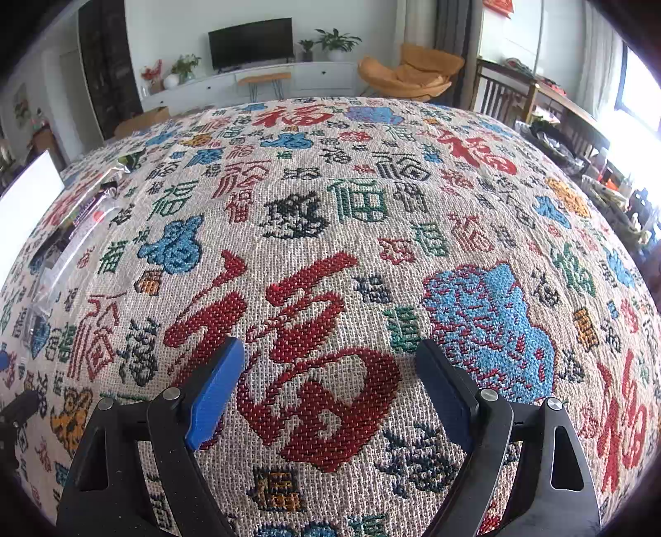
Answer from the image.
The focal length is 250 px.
how much behind the spot at (267, 117) is the spot at (237, 70)
Give it in centimeters. Tell me briefly. 148.9 cm, approximately.
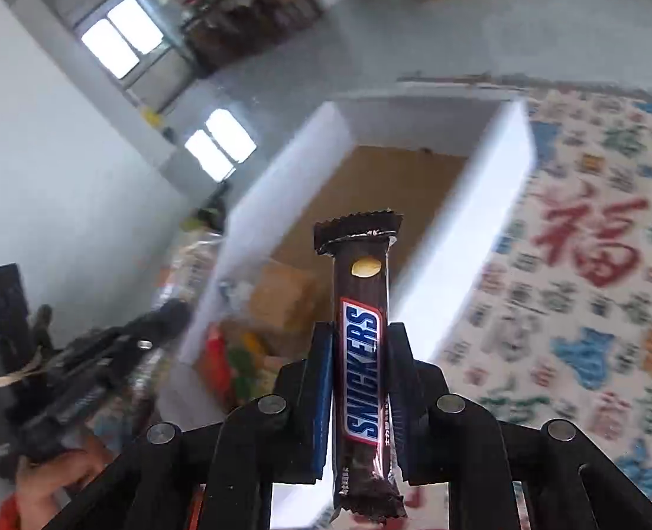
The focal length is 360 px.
how much behind the spot at (428, 346) is the spot at (252, 285)
Give it in centimeters. Tell me briefly. 10.8 cm, approximately.
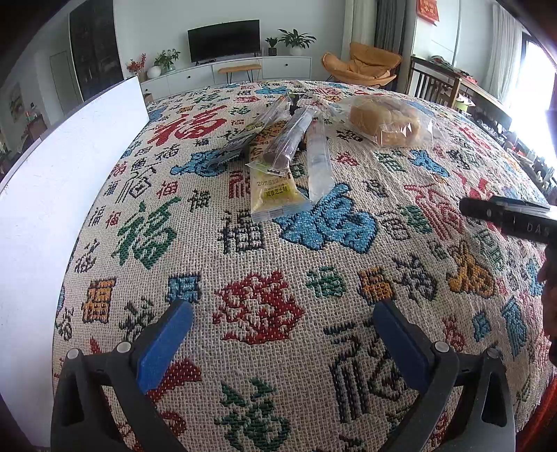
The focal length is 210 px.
how much behind the spot at (298, 419) is the spot at (110, 179)
Give it in centimeters. Tell me briefly. 11.8 cm, approximately.
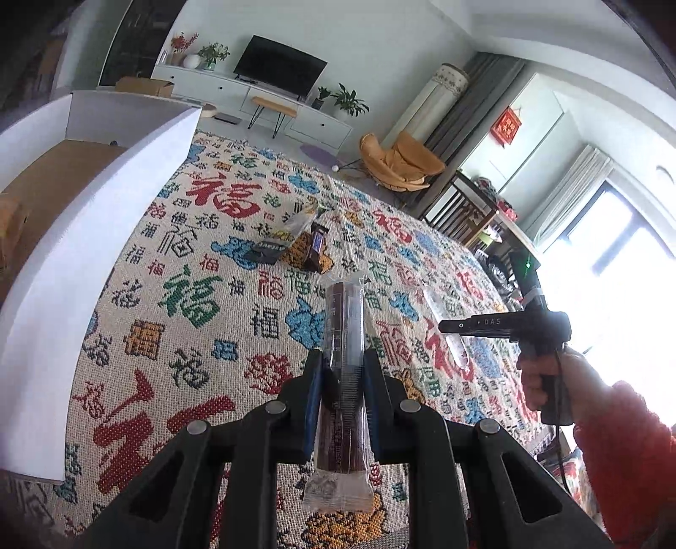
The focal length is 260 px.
how much behind the spot at (393, 331) is the spot at (502, 202)
Give it in centimeters. Tell me briefly. 209.8 cm, approximately.
